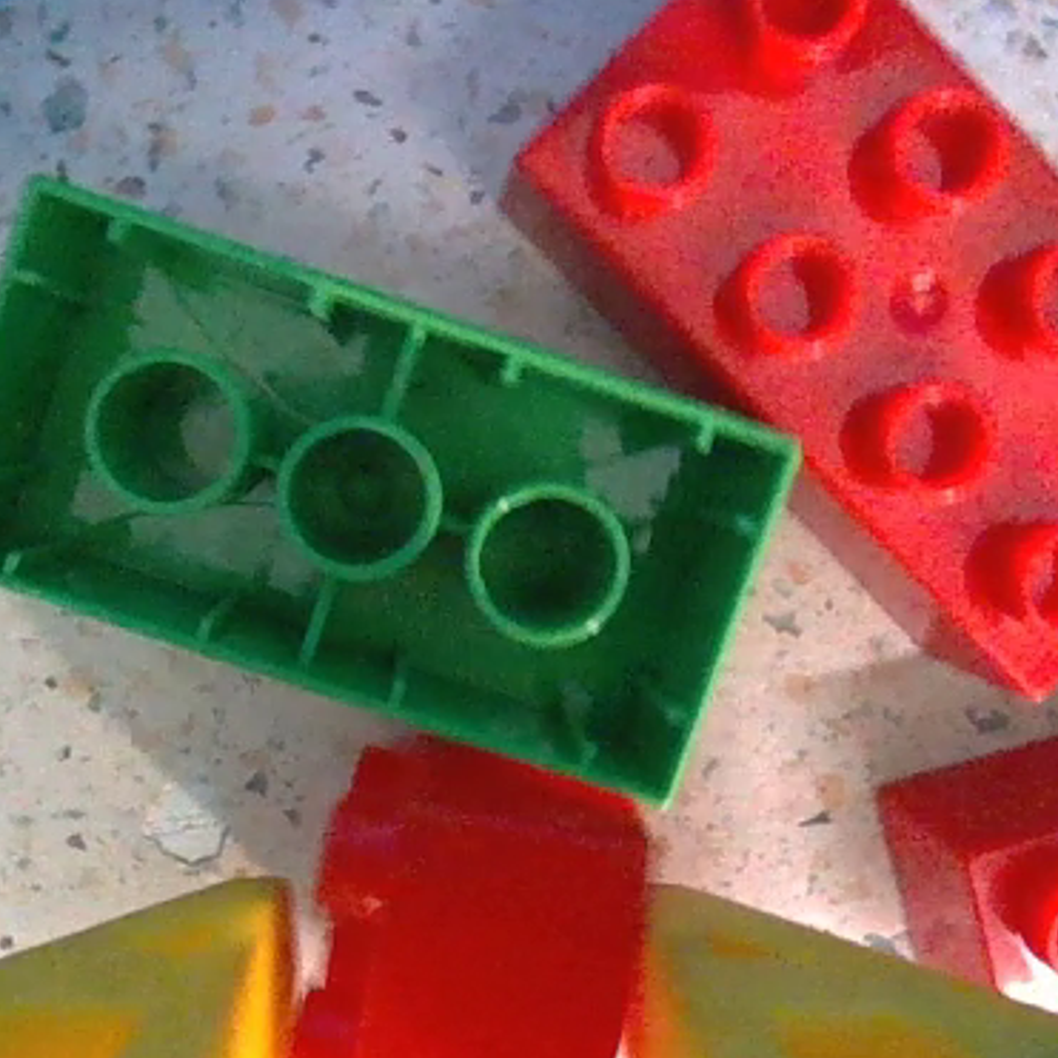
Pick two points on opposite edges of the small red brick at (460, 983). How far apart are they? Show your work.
Physical size ≈ 2.3 cm
Endpoints: (330, 956), (626, 1018)
Size in pixels = sqrt((626 - 330)^2 + (1018 - 956)^2) = 302 px
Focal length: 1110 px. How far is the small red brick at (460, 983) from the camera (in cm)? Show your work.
Depth = focal length * physical size / size in pixels = 1110 * 2.3 / 302 = 8.5 cm
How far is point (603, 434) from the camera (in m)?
0.107
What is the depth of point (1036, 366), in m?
0.090
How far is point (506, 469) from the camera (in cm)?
10.7
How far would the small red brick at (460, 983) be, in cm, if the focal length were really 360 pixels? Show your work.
Depth = focal length * physical size / size in pixels = 360 * 2.3 / 302 = 2.7 cm
